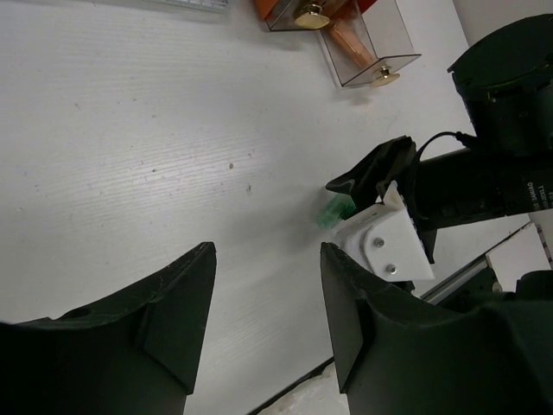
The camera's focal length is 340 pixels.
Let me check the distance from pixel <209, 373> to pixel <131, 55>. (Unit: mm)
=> My estimate is 274 millimetres.
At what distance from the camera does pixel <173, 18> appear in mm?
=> Its depth is about 316 millimetres.
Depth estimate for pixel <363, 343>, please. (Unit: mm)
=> It's 73 millimetres away.
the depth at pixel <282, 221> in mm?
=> The depth is 335 millimetres.
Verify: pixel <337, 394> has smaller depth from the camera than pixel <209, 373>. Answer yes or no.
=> no
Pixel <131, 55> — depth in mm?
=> 288 millimetres from the camera.
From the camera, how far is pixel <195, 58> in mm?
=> The depth is 320 millimetres.
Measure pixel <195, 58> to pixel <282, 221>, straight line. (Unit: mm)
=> Around 177 millimetres, point to point.
